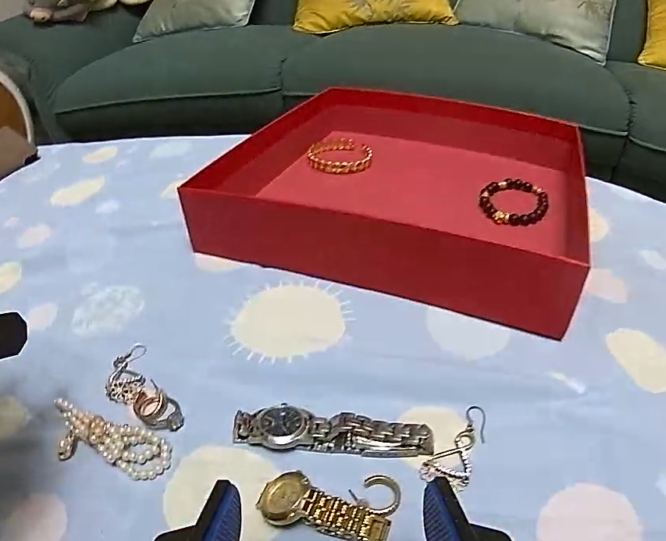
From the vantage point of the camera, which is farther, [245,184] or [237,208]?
[245,184]

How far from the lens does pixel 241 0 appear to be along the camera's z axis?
1.237m

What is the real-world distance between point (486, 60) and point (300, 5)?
0.596 metres

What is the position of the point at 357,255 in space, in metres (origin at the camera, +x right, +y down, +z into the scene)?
(0.013, -0.008, 0.263)

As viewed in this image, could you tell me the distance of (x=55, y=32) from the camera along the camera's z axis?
1134 mm

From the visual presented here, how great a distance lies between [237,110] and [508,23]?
72.8cm

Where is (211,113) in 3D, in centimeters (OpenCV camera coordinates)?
(-27.1, -36.8, 104.2)

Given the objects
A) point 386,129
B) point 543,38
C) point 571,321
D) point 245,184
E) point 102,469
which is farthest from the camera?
point 543,38

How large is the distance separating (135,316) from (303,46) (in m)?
0.924

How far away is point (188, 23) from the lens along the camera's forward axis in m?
1.280

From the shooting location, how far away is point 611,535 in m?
0.147

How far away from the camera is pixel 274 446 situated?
0.191 m

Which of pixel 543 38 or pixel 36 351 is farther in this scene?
pixel 543 38

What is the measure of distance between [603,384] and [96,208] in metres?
0.411

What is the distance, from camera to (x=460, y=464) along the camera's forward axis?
0.596 ft

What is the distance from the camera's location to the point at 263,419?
202 mm

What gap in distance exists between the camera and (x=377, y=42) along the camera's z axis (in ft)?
3.212

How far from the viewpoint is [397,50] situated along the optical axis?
0.933m

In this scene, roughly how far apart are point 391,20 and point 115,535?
4.149 feet

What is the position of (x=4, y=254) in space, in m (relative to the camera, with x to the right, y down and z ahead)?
(-0.286, -0.027, 0.352)

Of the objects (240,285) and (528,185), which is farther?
(528,185)

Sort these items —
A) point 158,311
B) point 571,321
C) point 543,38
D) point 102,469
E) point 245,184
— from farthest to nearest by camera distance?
1. point 543,38
2. point 245,184
3. point 158,311
4. point 571,321
5. point 102,469

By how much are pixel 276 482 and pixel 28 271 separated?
10.97 inches
